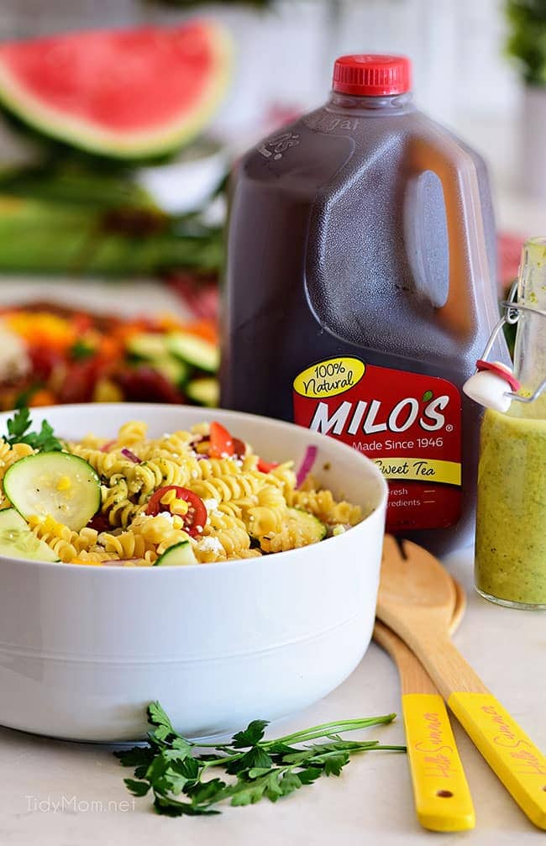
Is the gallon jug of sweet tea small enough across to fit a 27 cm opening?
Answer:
yes
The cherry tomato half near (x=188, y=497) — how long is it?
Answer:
about 2.8 cm
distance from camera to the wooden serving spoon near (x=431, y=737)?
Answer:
about 82.3 cm
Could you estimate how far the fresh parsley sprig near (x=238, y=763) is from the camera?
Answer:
about 80.4 cm
